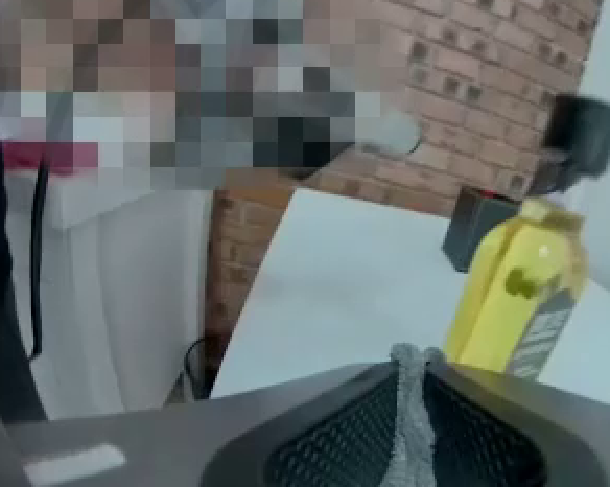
**Question:** The point at (479, 402) — depth?
[A] 4.2 cm [B] 11.9 cm [C] 7.1 cm
**Answer:** [C] 7.1 cm

**Question:** please estimate depth for the point at (427, 214)
[A] 15.0 cm [B] 68.3 cm [C] 24.9 cm [D] 41.2 cm
**Answer:** [B] 68.3 cm

**Question:** Distance of the point at (454, 32) from the lens?
[A] 57.2 cm [B] 125.3 cm
**Answer:** [A] 57.2 cm

**Question:** Given the point at (565, 118) and the point at (481, 172), return the one farther from the camera.
[A] the point at (481, 172) [B] the point at (565, 118)
**Answer:** [A] the point at (481, 172)

**Question:** distance from camera to the point at (333, 471)?
[A] 7.8 cm [B] 3.0 cm [C] 12.6 cm [D] 4.8 cm
**Answer:** [A] 7.8 cm

**Question:** Work out how far the point at (249, 421) is from the camera's viewpoint.
[A] 30.9 cm [B] 19.3 cm [C] 12.0 cm [D] 7.5 cm
**Answer:** [D] 7.5 cm

